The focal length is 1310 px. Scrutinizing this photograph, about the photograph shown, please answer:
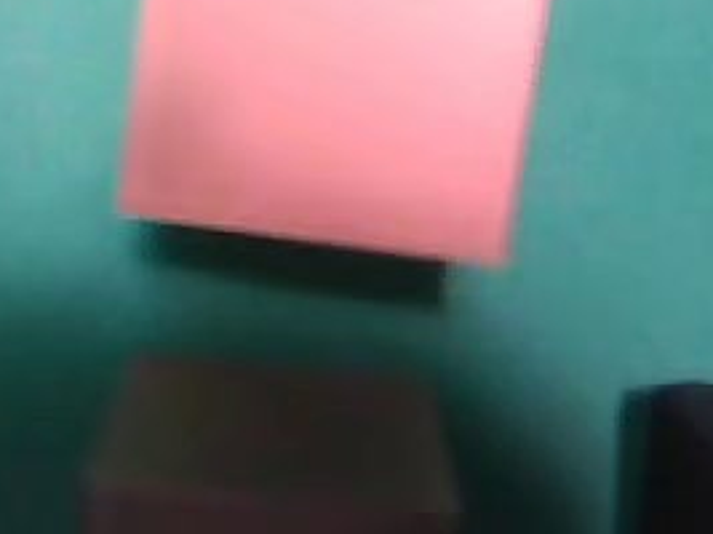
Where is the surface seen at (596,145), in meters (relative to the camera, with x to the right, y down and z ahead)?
(0.024, -0.012, 0.130)

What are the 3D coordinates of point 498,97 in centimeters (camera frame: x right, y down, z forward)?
(1.1, -1.3, 9.9)

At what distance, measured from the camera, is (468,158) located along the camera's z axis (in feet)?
0.33

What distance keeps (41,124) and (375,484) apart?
48 millimetres

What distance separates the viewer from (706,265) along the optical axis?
134 millimetres

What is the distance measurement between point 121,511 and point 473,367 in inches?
1.73

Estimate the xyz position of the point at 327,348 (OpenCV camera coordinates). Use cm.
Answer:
(-0.3, 0.8, 13.4)

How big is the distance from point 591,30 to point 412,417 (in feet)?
0.13

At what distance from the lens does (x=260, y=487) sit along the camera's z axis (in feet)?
0.35

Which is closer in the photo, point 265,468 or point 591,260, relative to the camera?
point 265,468

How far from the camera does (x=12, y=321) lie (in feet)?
0.43

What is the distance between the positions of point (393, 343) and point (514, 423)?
0.58 inches

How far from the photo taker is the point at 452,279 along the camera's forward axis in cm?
13.3

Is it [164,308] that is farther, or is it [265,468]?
[164,308]

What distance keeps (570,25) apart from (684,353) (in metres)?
0.04

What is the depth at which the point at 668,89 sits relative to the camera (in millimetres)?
129

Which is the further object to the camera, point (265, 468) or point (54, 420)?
point (54, 420)

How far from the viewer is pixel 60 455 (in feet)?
0.45

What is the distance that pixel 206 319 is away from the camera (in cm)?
13.3

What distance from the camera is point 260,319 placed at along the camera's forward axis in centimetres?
13.3

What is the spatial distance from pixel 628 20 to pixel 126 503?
0.07 m
